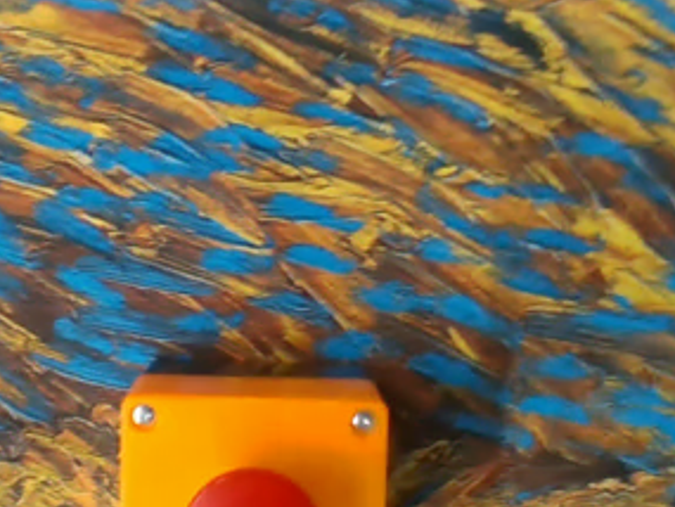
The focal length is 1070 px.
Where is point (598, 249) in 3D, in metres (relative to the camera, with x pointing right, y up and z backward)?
(0.087, 0.001, -0.372)

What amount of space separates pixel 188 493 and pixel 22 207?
121 mm

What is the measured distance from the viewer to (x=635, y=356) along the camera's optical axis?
14.80 inches

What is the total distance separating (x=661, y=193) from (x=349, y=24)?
0.119 meters

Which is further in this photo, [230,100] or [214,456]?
[230,100]

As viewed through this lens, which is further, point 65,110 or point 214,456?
point 65,110

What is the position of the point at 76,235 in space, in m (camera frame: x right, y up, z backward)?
(-0.090, 0.006, -0.362)

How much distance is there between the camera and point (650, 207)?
1.220 ft

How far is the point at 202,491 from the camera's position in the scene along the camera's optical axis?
11.30 inches

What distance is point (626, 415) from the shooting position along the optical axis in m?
0.377

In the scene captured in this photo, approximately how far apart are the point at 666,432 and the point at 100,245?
0.204 meters

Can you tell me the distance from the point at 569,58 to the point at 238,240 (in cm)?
12.5

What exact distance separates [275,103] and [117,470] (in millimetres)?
139

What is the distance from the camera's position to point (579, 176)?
37.0 cm

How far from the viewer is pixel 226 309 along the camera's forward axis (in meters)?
0.367

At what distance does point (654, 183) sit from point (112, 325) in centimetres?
18.9

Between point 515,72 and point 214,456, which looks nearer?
point 214,456

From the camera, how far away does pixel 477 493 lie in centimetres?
37.7

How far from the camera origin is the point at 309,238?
1.203 ft

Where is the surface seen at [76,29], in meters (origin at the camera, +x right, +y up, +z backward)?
(-0.088, 0.075, -0.357)

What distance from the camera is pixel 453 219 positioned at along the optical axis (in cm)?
36.9
